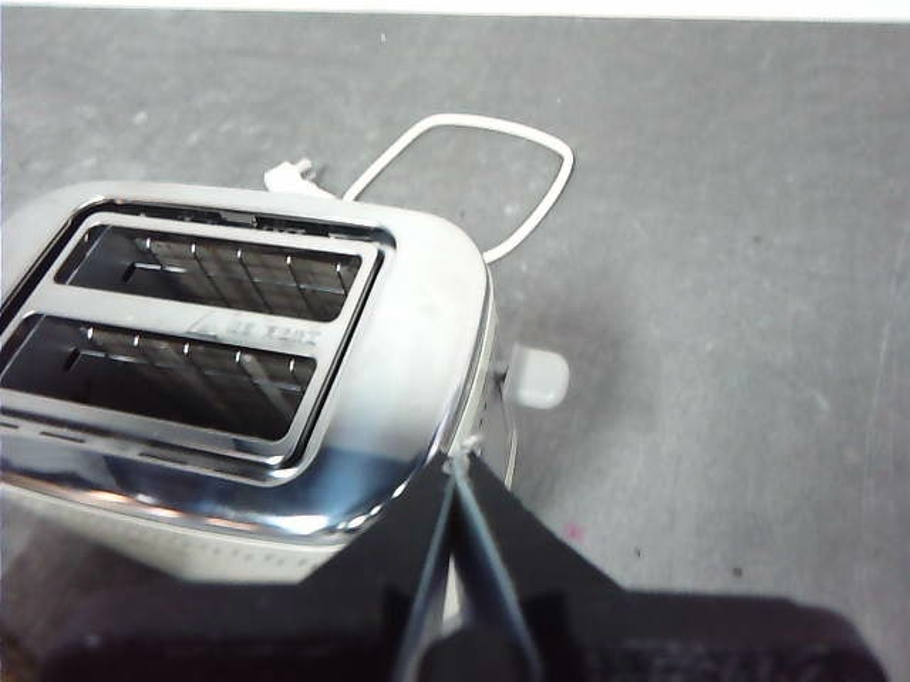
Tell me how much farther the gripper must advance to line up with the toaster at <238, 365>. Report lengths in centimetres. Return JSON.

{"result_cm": 13.8}

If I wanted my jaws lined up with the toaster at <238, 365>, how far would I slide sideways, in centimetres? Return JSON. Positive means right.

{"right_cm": -9.7}

